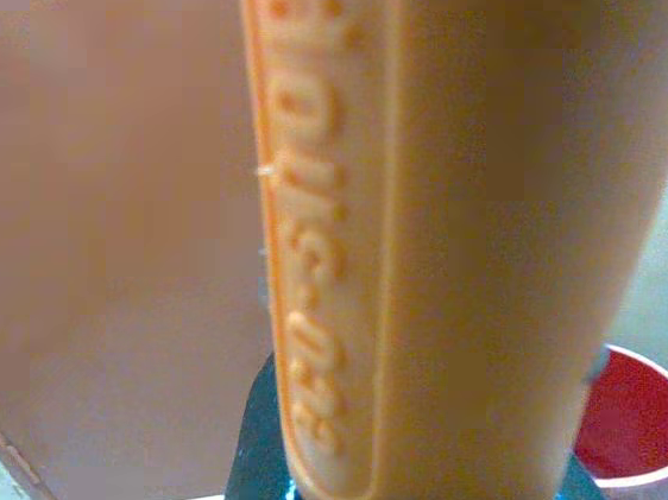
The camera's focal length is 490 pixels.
Q: Could you estimate how far the spot at pixel column 49, row 486 is from the camera?
A: 36 inches or so.
Q: Distance from the spot at pixel column 52, row 438 to the spot at pixel column 360, row 425?
A: Around 40 inches, point to point.
Q: is the spot at pixel column 52, row 438 more distant from the lens than the spot at pixel column 360, row 425
A: yes
Q: Please tell me the depth of the spot at pixel column 600, row 204 as seen from the camera.
A: Looks like 2 inches.
